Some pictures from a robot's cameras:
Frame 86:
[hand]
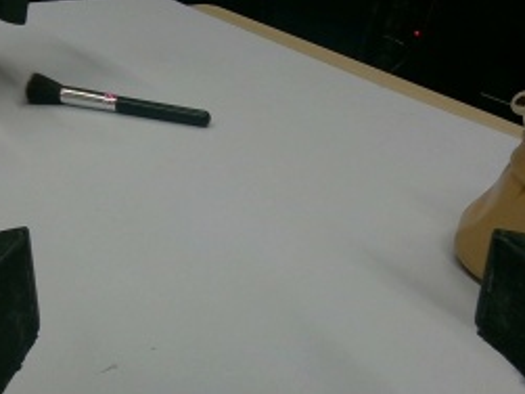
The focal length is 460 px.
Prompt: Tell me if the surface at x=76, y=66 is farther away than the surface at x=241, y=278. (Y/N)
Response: Y.

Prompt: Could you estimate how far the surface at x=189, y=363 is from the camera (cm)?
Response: 18.1

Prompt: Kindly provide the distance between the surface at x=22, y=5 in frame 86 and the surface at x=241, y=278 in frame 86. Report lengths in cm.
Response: 22.1

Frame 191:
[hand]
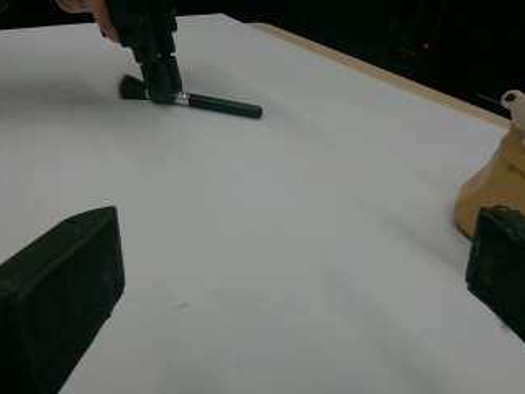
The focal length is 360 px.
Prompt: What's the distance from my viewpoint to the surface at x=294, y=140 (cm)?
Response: 32.4

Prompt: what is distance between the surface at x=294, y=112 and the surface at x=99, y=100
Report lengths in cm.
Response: 19.6

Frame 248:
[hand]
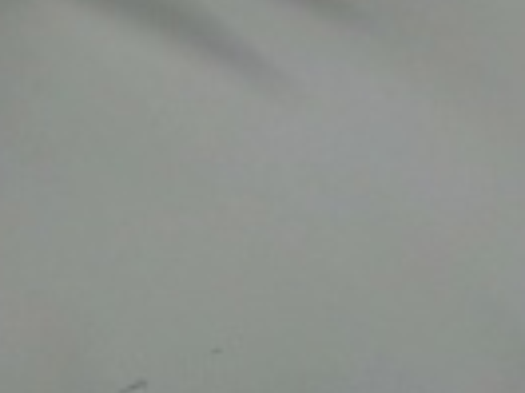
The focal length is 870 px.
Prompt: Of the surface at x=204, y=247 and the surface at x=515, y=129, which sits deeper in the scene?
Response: surface at x=515, y=129

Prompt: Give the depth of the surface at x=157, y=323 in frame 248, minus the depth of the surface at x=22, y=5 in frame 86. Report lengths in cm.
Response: -7.9

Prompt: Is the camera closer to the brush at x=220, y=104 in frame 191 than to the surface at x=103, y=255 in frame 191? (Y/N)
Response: N.

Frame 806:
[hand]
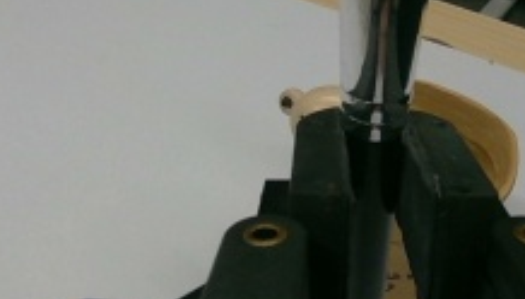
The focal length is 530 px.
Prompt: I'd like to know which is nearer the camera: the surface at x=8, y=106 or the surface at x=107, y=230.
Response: surface at x=107, y=230

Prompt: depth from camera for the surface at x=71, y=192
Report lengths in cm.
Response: 28.5

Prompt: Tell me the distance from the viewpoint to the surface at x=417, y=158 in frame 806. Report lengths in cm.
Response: 8.4

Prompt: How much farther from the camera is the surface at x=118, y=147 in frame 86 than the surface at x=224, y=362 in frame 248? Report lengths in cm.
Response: 11.9

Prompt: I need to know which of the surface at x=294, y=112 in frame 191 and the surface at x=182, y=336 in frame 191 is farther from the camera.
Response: surface at x=294, y=112 in frame 191

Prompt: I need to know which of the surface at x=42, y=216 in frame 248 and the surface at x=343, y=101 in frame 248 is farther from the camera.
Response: surface at x=343, y=101 in frame 248

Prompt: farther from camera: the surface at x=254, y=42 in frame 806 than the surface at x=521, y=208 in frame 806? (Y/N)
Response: Y.

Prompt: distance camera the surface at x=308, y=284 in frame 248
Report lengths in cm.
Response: 20.8

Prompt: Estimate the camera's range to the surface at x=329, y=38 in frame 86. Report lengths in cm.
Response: 165.5

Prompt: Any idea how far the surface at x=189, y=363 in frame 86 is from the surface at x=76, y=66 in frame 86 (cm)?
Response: 33.9

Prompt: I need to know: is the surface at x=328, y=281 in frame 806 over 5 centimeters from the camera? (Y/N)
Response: Y.

